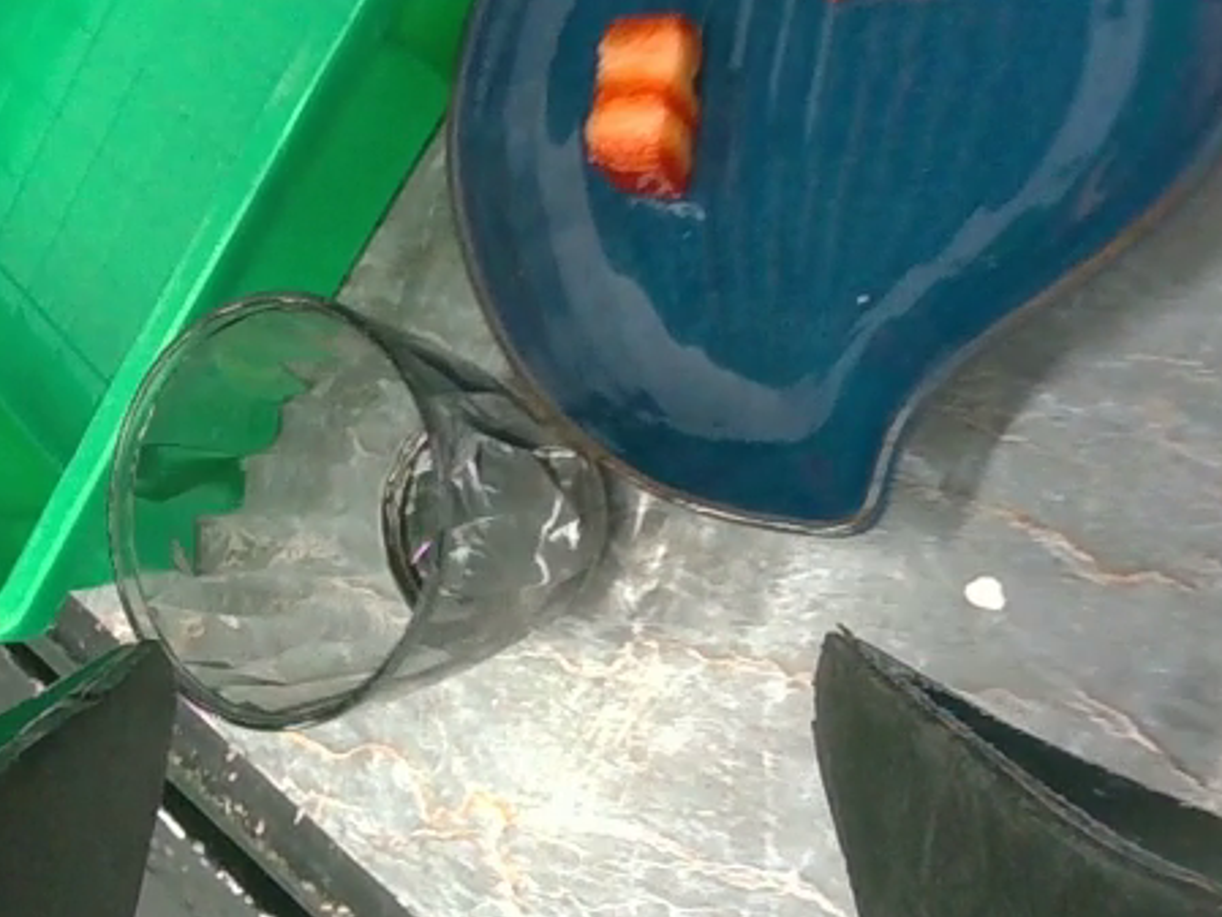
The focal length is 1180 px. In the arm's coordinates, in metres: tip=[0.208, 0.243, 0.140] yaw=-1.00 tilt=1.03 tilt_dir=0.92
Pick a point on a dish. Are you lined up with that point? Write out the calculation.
Dish: pixel (967, 115)
Spot straight below the gripper: (790, 627)
Offset right in the image ≈ 0.042 m
Offset up in the image ≈ 0.104 m
Image right, in the arm's axes = (cos(yaw), sin(yaw)) = (cos(-1.00), sin(-1.00)) = (0.540, -0.841)
Image up, in the arm's axes = (-sin(yaw), cos(yaw)) = (0.841, 0.540)
Move = offset right · image right + offset up · image up = 0.042 · (0.540, -0.841) + 0.104 · (0.841, 0.540) = (0.110, 0.021) m
Goal = tip + move = (0.208, 0.243) + (0.110, 0.021) = (0.318, 0.264) m
Length of the move = √(0.110² + 0.021²) = 0.112 m
Lined up (within 0.02 m)? 0.112 ≥ 0.02, so no
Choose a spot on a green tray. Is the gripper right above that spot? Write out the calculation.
Green tray: pixel (69, 88)
Spot straight below the gripper: (790, 627)
Offset right in the image ≈ -0.233 m
Offset up in the image ≈ 0.172 m
Image right, in the arm's axes = (cos(yaw), sin(yaw)) = (cos(-1.00), sin(-1.00)) = (0.540, -0.841)
Image up, in the arm's axes = (-sin(yaw), cos(yaw)) = (0.841, 0.540)
Move = offset right · image right + offset up · image up = -0.233 · (0.540, -0.841) + 0.172 · (0.841, 0.540) = (0.019, 0.289) m
Goal = tip + move = (0.208, 0.243) + (0.019, 0.289) = (0.227, 0.532) m
Length of the move = √(0.019² + 0.289²) = 0.290 m
Lined up (within 0.02 m)? 0.290 ≥ 0.02, so no
